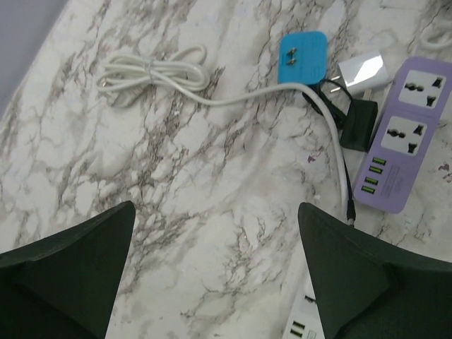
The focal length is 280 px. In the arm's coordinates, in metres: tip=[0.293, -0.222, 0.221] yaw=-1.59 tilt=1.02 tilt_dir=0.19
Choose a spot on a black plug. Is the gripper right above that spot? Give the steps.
Black plug: pixel (359, 123)
Spot straight below the gripper: (275, 206)
Error right in the image ~ 0.094 m
Error up in the image ~ 0.085 m
Image right, in the arm's axes = (cos(yaw), sin(yaw)) = (cos(-1.59), sin(-1.59)) = (-0.019, -1.000)
Image up, in the arm's axes = (-sin(yaw), cos(yaw)) = (1.000, -0.019)
Move = error right * image right + error up * image up = 0.094 * (-0.019, -1.000) + 0.085 * (1.000, -0.019) = (0.083, -0.096) m
Goal = tip + move = (0.293, -0.222) + (0.083, -0.096) = (0.376, -0.318) m
Length of the move = sqrt(0.083**2 + (-0.096)**2) = 0.127 m
Lined up (within 0.02 m)? 0.127 >= 0.02, so no
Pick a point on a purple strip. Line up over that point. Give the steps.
Purple strip: pixel (402, 134)
Spot straight below the gripper: (275, 206)
Error right in the image ~ 0.136 m
Error up in the image ~ 0.072 m
Image right, in the arm's axes = (cos(yaw), sin(yaw)) = (cos(-1.59), sin(-1.59)) = (-0.019, -1.000)
Image up, in the arm's axes = (-sin(yaw), cos(yaw)) = (1.000, -0.019)
Move = error right * image right + error up * image up = 0.136 * (-0.019, -1.000) + 0.072 * (1.000, -0.019) = (0.069, -0.137) m
Goal = tip + move = (0.293, -0.222) + (0.069, -0.137) = (0.362, -0.359) m
Length of the move = sqrt(0.069**2 + (-0.137)**2) = 0.153 m
Lined up to begin with (within 0.02 m)? 0.153 >= 0.02, so no
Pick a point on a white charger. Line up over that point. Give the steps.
White charger: pixel (361, 70)
Spot straight below the gripper: (275, 206)
Error right in the image ~ 0.101 m
Error up in the image ~ 0.145 m
Image right, in the arm's axes = (cos(yaw), sin(yaw)) = (cos(-1.59), sin(-1.59)) = (-0.019, -1.000)
Image up, in the arm's axes = (-sin(yaw), cos(yaw)) = (1.000, -0.019)
Move = error right * image right + error up * image up = 0.101 * (-0.019, -1.000) + 0.145 * (1.000, -0.019) = (0.143, -0.104) m
Goal = tip + move = (0.293, -0.222) + (0.143, -0.104) = (0.436, -0.326) m
Length of the move = sqrt(0.143**2 + (-0.104)**2) = 0.177 m
Lined up to begin with (within 0.02 m)? 0.177 >= 0.02, so no
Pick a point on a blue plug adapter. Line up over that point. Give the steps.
Blue plug adapter: pixel (302, 58)
Spot straight below the gripper: (275, 206)
Error right in the image ~ 0.040 m
Error up in the image ~ 0.174 m
Image right, in the arm's axes = (cos(yaw), sin(yaw)) = (cos(-1.59), sin(-1.59)) = (-0.019, -1.000)
Image up, in the arm's axes = (-sin(yaw), cos(yaw)) = (1.000, -0.019)
Move = error right * image right + error up * image up = 0.040 * (-0.019, -1.000) + 0.174 * (1.000, -0.019) = (0.173, -0.043) m
Goal = tip + move = (0.293, -0.222) + (0.173, -0.043) = (0.466, -0.265) m
Length of the move = sqrt(0.173**2 + (-0.043)**2) = 0.178 m
Lined up to begin with (within 0.02 m)? 0.178 >= 0.02, so no
